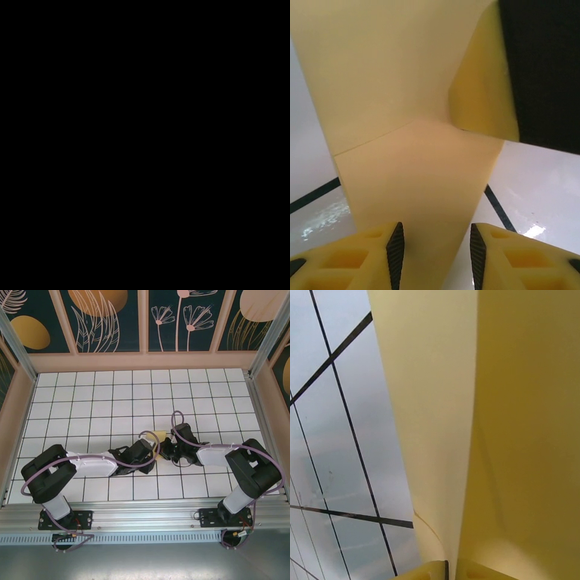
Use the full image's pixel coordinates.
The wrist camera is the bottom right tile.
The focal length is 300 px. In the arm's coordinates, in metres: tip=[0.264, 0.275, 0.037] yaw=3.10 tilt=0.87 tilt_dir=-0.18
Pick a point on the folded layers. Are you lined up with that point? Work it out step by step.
Folded layers: at (541, 432)
Where the gripper would land, going straight down: (497, 545)
Offset right in the image ≈ 0.013 m
Offset up in the image ≈ 0.044 m
Image right, in the arm's axes = (cos(yaw), sin(yaw)) = (cos(3.10), sin(3.10)) = (-0.999, 0.042)
Image up, in the arm's axes = (-sin(yaw), cos(yaw)) = (-0.042, -0.999)
Move = offset right × image right + offset up × image up = 0.013 × (-0.999, 0.042) + 0.044 × (-0.042, -0.999) = (-0.015, -0.043) m
New position = tip + move = (0.264, 0.275) + (-0.015, -0.043) = (0.249, 0.232) m
Distance to move = √((-0.015)² + (-0.043)²) = 0.046 m
Lined up (within 0.02 m)? 0.046 ≥ 0.02, so no
